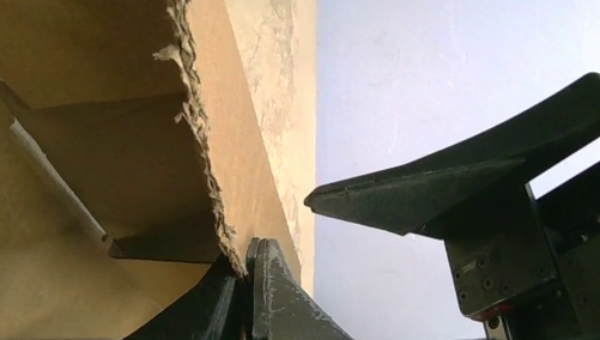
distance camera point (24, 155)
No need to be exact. Around 14cm.
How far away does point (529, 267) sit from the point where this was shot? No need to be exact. Around 21cm.
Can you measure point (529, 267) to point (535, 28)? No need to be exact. Around 44cm.
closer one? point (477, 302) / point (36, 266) Point (36, 266).
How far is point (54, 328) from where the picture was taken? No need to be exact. Around 15cm.
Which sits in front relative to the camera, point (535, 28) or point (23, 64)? Point (23, 64).
